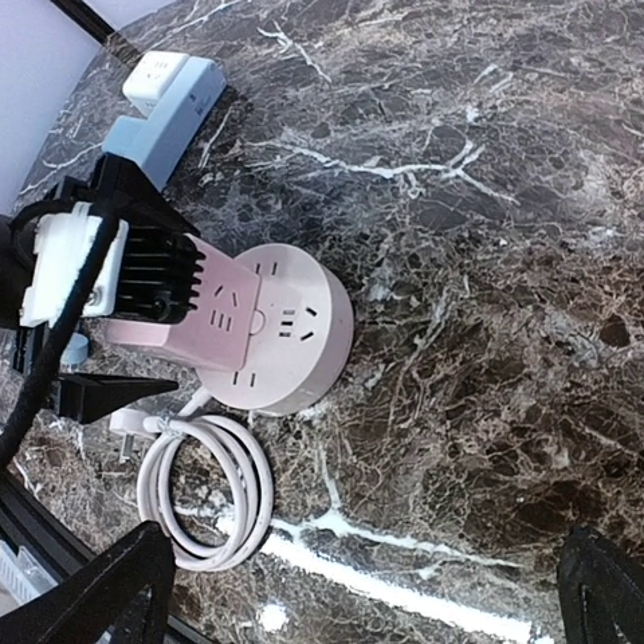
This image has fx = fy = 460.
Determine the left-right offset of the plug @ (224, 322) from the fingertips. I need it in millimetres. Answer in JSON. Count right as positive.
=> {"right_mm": -76}
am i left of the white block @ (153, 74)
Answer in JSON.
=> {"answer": false}
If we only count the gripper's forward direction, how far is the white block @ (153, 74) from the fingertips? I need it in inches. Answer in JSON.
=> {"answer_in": 14.4}
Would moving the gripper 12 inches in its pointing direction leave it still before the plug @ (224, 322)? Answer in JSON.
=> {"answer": false}
